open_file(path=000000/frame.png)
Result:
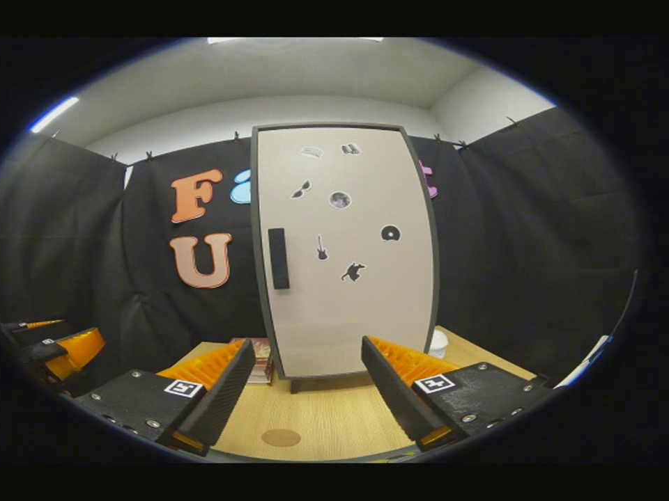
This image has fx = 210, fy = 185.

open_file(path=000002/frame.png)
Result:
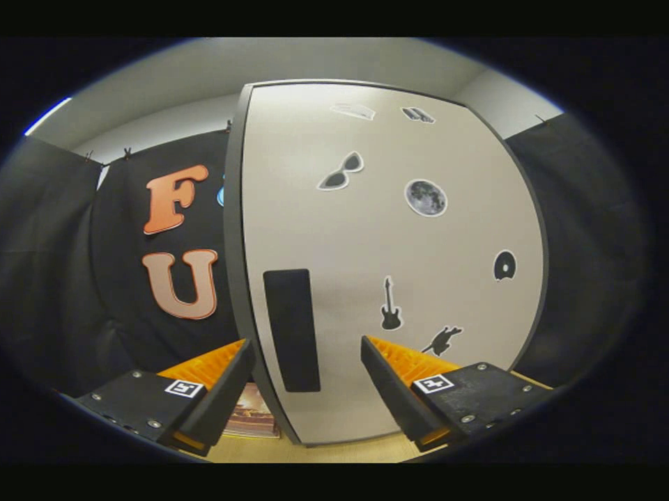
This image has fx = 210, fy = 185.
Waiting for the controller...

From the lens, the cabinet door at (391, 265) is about 18.1cm away.
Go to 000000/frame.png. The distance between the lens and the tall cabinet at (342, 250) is 43.1cm.
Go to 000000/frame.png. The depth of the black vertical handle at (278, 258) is 41.0cm.
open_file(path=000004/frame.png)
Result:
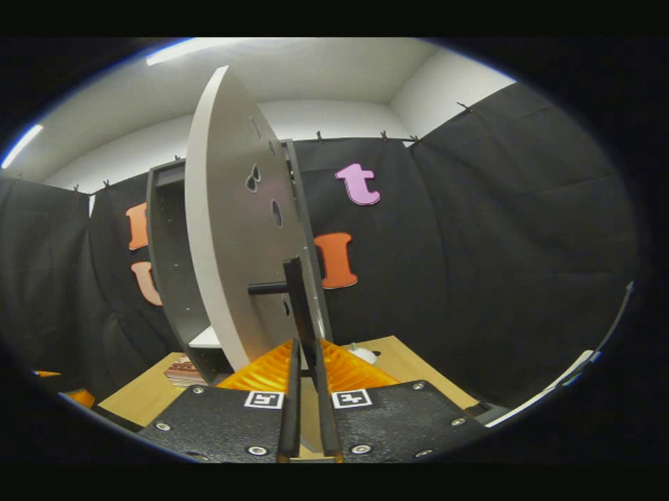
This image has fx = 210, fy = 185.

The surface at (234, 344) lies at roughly 10.0cm from the camera.
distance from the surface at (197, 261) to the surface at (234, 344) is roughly 5.9cm
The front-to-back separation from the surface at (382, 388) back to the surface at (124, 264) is 52.2cm.
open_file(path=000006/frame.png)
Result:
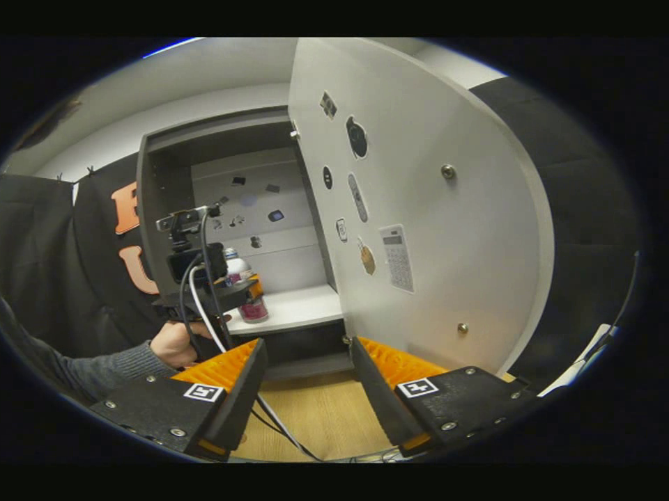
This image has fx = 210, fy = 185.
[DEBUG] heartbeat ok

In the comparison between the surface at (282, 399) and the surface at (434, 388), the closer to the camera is the surface at (434, 388).
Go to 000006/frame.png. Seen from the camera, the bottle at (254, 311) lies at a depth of 50.2cm.
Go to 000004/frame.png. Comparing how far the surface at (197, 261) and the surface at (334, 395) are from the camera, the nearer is the surface at (334, 395).
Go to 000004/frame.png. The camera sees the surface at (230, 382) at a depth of 7.2cm.
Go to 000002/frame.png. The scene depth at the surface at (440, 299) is 18.7cm.
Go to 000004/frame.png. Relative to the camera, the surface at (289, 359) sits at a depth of 10.5cm.
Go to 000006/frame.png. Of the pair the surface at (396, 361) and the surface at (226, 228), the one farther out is the surface at (226, 228).
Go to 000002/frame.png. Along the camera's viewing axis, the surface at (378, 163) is 18.0cm out.
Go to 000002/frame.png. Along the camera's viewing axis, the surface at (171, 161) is 58.0cm out.
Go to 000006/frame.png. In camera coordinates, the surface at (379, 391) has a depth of 8.1cm.
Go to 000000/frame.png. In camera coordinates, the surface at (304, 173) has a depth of 41.9cm.
